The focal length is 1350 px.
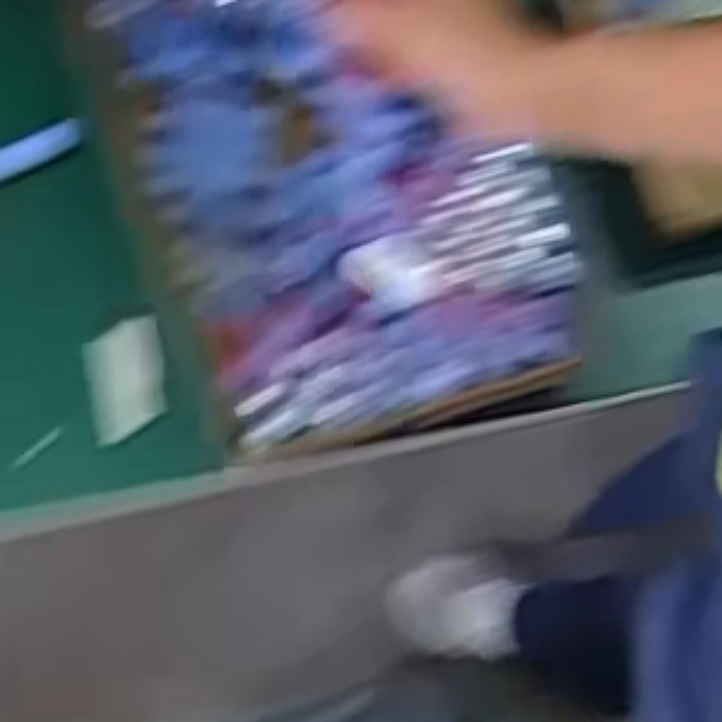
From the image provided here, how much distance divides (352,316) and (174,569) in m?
0.870

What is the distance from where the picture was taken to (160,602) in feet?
5.249

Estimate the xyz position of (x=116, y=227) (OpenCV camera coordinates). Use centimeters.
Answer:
(-15.9, -8.7, 86.4)

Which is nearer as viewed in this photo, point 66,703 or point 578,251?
point 578,251

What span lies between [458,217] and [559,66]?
0.625 feet

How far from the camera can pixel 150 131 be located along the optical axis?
85.6 centimetres

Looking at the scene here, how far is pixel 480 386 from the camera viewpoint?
78.0cm

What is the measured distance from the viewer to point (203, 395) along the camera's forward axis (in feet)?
2.618

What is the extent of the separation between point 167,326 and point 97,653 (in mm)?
895

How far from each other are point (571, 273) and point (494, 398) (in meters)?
0.088

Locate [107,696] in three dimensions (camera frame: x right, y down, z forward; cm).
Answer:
(-30.3, 39.9, 161.4)

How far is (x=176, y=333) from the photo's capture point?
0.800 meters

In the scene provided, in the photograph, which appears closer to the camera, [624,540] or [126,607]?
[624,540]

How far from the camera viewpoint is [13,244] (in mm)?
866

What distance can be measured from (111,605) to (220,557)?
5.42 inches

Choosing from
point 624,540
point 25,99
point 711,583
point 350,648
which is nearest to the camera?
point 711,583

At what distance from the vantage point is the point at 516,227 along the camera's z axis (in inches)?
31.49

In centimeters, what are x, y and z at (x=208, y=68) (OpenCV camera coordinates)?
(-9.9, -19.0, 86.2)

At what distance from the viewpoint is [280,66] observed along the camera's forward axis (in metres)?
0.867

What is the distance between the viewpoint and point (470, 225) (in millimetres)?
799

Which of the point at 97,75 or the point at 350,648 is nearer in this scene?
the point at 97,75

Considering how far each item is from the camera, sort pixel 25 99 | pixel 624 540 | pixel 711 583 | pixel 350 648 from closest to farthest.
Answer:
pixel 711 583
pixel 624 540
pixel 25 99
pixel 350 648

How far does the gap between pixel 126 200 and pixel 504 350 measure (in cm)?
26.8
